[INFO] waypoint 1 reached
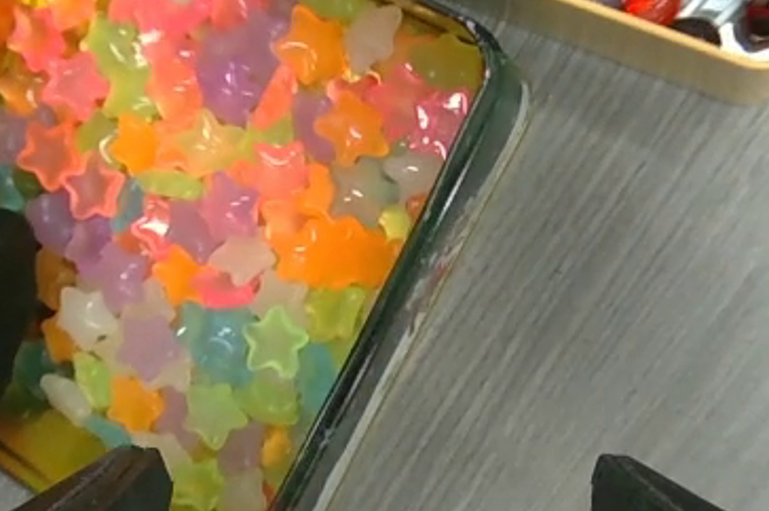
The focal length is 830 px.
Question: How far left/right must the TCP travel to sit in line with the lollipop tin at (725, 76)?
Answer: Roughly 8.0 cm to the right for the lollipop tin at (725, 76).

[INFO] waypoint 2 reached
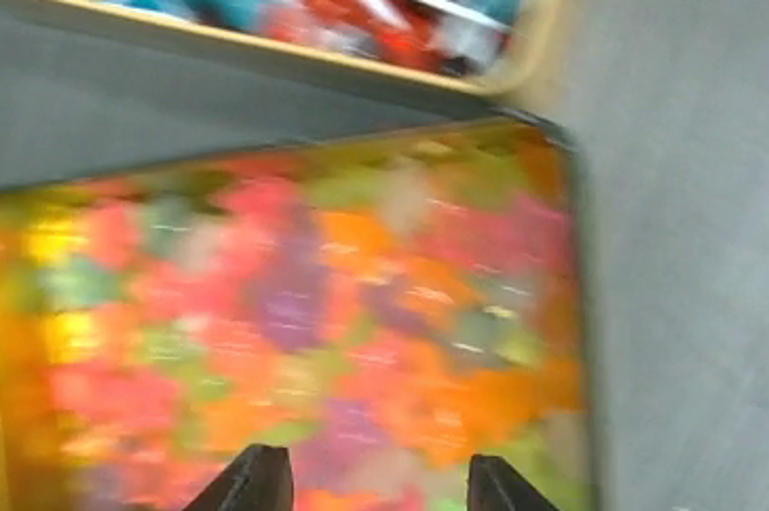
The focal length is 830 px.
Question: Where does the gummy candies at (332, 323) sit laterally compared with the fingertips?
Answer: Looks like 1.4 cm to the left.

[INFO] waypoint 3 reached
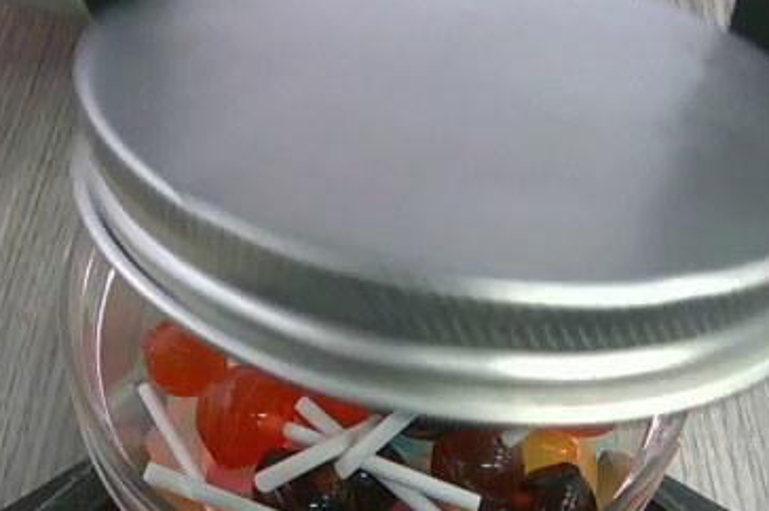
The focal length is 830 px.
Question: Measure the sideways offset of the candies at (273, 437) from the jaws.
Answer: About 1.1 cm to the left.

